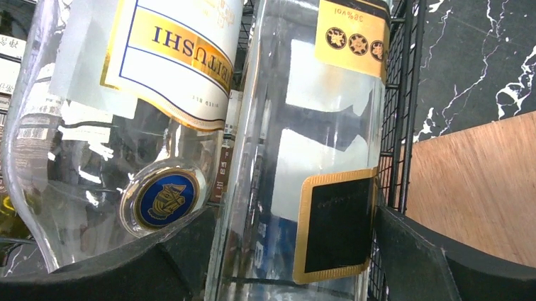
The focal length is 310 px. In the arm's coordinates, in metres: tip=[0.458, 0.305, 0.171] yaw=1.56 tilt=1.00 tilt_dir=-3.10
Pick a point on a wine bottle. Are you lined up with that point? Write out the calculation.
Wine bottle: pixel (110, 151)
Where the gripper would land if it went straight down: (294, 212)
Offset right in the image ~ -0.069 m
Offset up in the image ~ 0.023 m
Image right, in the arm's axes = (cos(yaw), sin(yaw)) = (cos(1.56), sin(1.56)) = (0.011, 1.000)
Image up, in the arm's axes = (-sin(yaw), cos(yaw)) = (-1.000, 0.011)
Move = offset right * image right + offset up * image up = -0.069 * (0.011, 1.000) + 0.023 * (-1.000, 0.011) = (-0.024, -0.069) m
New position = tip + move = (0.458, 0.305) + (-0.024, -0.069) = (0.434, 0.236) m
Length of the move = sqrt((-0.024)**2 + (-0.069)**2) = 0.073 m
Lined up (within 0.02 m)? 0.073 >= 0.02, so no
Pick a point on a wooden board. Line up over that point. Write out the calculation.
Wooden board: pixel (503, 189)
Where the gripper would land if it went straight down: (294, 212)
Offset right in the image ~ 0.181 m
Offset up in the image ~ 0.018 m
Image right, in the arm's axes = (cos(yaw), sin(yaw)) = (cos(1.56), sin(1.56)) = (0.011, 1.000)
Image up, in the arm's axes = (-sin(yaw), cos(yaw)) = (-1.000, 0.011)
Move = offset right * image right + offset up * image up = 0.181 * (0.011, 1.000) + 0.018 * (-1.000, 0.011) = (-0.016, 0.181) m
New position = tip + move = (0.458, 0.305) + (-0.016, 0.181) = (0.442, 0.486) m
Length of the move = sqrt((-0.016)**2 + 0.181**2) = 0.182 m
Already lined up (within 0.02 m)? 0.182 >= 0.02, so no
